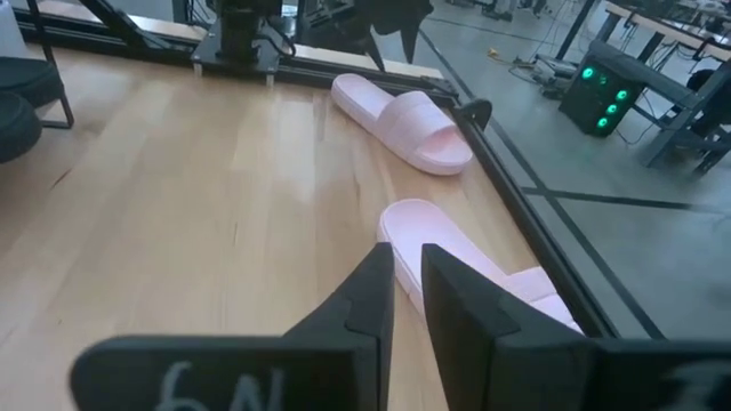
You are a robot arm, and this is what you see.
**If the wrist camera were rolled a full turn about its viewing axis before the shot, which side of the pink slide seen at 404,120 would the black slide seen at 21,129 appear on, right or left?
[1] left [2] right**
[1] left

**Were both items moved onto the same ray from the camera without changing their distances, which would be the occluded one, the pink slide seen at 404,120 or the black slide seen at 21,129?
[1] the black slide [2] the pink slide**
[2] the pink slide

**If a cover slid in from the right edge of the image, would the pink slide seen at 404,120 be hidden after or before the black slide seen at 21,129?
[1] after [2] before**
[2] before

